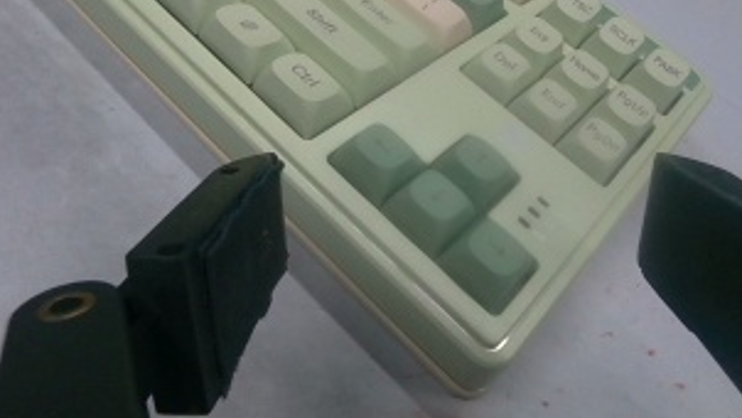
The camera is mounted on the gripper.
Prompt: Locate any green arrow keys and estimate the distance from the camera (inches). Format: JSON
Response: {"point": [436, 200], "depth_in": 5.2}

